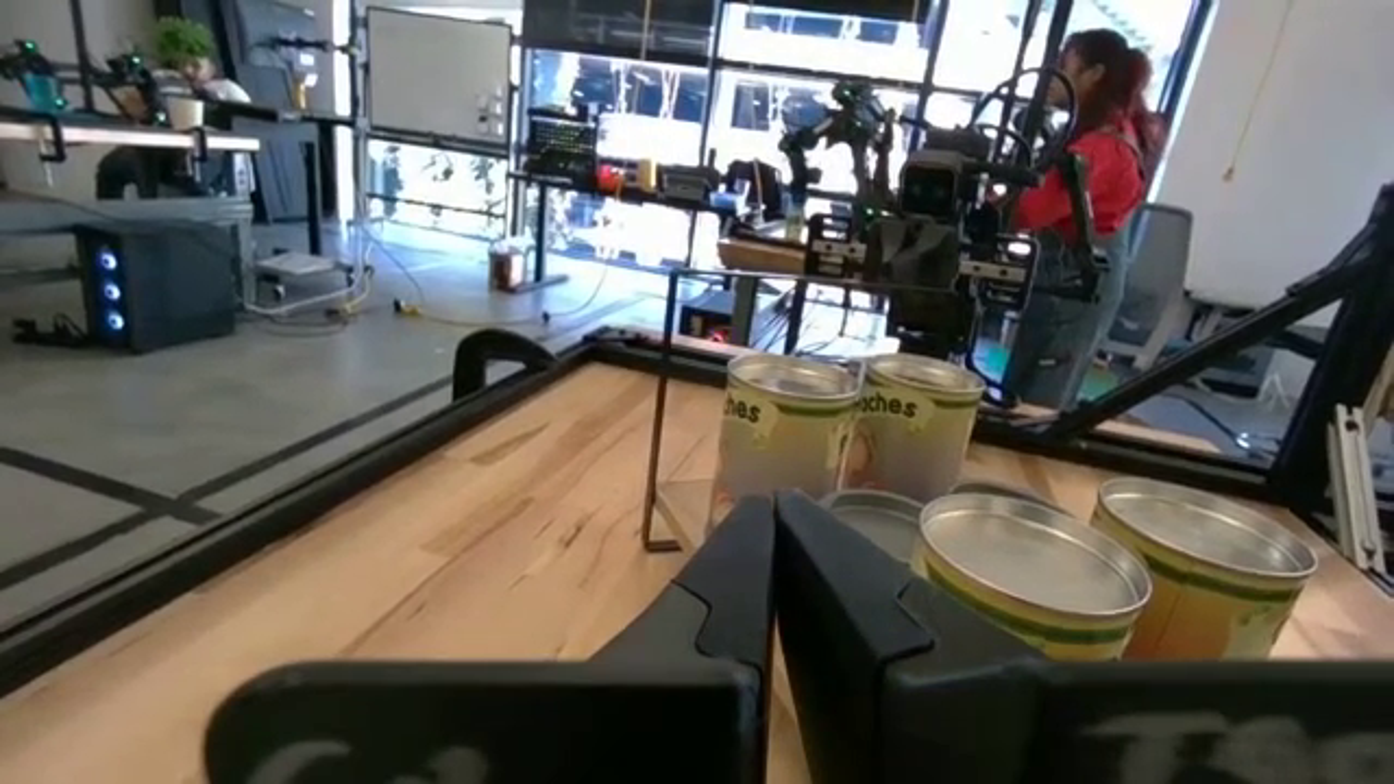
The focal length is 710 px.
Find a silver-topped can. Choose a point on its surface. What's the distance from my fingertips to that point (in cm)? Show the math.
Where the fingertips would meet: at (769, 522), depth ≈ 11.0 cm
Silver-topped can: at (791, 395), depth ≈ 33.1 cm
Ahead = object depth - fingertip depth = 33.1 - 11.0 = 22.1 cm
Right of the fingertips ≈ 3.1 cm
Down from the fingertips ≈ -2.1 cm
Total distance = √(ahead² + right² + down²) = √(22.1² + 3.1² + (-2.1)²) = 22.4 cm
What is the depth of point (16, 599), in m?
1.521
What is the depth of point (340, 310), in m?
3.876
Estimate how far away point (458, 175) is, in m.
4.743
